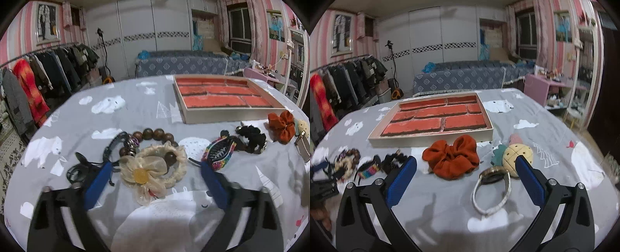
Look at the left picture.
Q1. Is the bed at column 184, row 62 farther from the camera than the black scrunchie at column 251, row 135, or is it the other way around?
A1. the bed

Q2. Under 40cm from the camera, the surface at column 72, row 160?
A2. yes

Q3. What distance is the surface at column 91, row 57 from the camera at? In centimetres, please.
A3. 183.8cm

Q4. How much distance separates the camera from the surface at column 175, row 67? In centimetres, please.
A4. 137.5cm

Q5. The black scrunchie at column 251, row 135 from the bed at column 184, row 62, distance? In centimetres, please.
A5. 146.4cm

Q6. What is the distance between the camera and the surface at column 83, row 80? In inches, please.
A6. 81.1in

